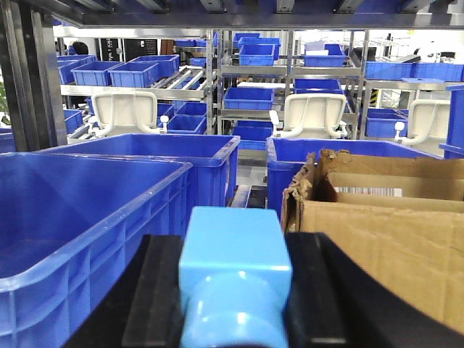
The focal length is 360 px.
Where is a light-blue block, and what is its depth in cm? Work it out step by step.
Position in the image: (235, 266)
Endpoints: (179, 277), (291, 277)
Apparent size = 291 − 179 = 112 px
Actual size ≈ 2.9 cm
Distance from the camera = focal length × actual size / apparent size = 360 × 2.9 / 112 = 9.3 cm
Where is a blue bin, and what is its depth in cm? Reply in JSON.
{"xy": [76, 222], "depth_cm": 63.7}
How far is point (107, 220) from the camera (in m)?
0.303
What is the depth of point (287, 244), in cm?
10.6
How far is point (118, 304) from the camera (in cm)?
8.1
